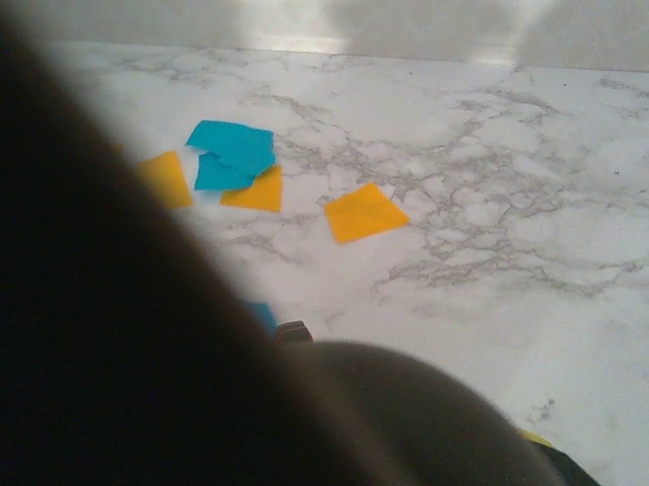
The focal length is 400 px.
camera to the point at 611,347 distance pls
A. 28 cm
B. 95 cm
C. 51 cm
D. 15 cm
A. 28 cm
Relative to the camera, is the point at 178,72 nearer than the point at 479,367?
A. No
B. Yes
A. No
Give an estimate of the distance between the point at 178,72 and the point at 479,367.
A. 24 cm
B. 41 cm
B. 41 cm
Is the point at 383,79 out past 30 cm from the camera?
A. No
B. Yes
B. Yes
